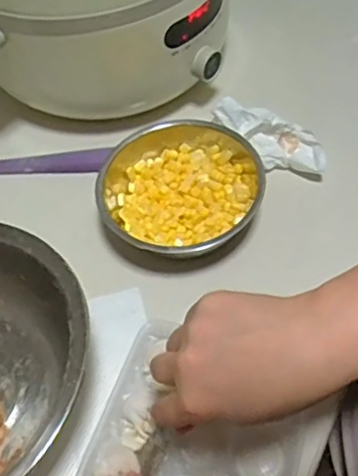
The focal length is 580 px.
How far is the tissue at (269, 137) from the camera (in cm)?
55.6
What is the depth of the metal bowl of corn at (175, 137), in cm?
51.6
